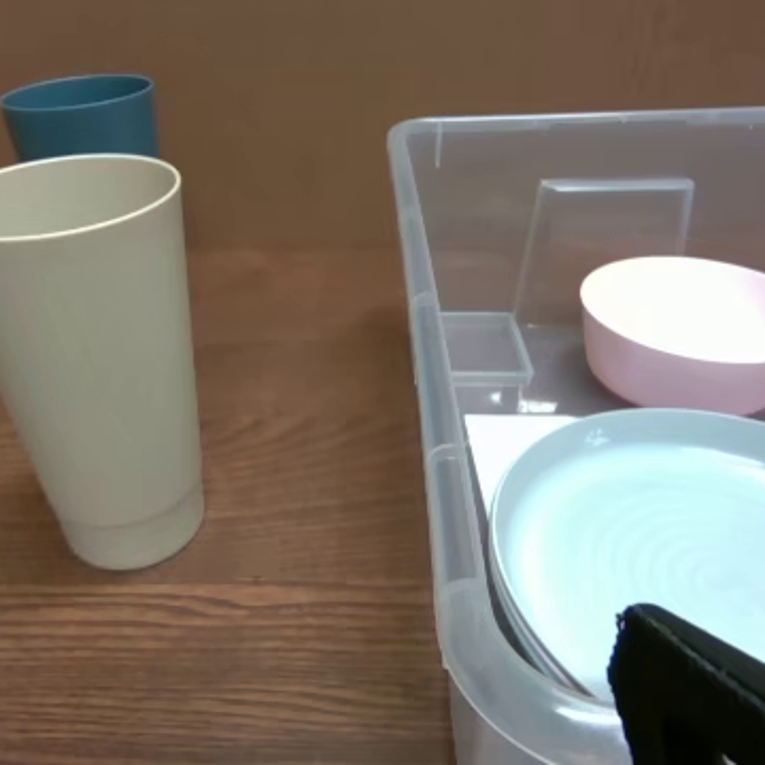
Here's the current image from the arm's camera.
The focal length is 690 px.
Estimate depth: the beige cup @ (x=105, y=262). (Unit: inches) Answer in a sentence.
The depth is 8.8 inches.
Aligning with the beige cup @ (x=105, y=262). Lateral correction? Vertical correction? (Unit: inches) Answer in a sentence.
It needs 2.2 inches to the left and 0.4 inches up.
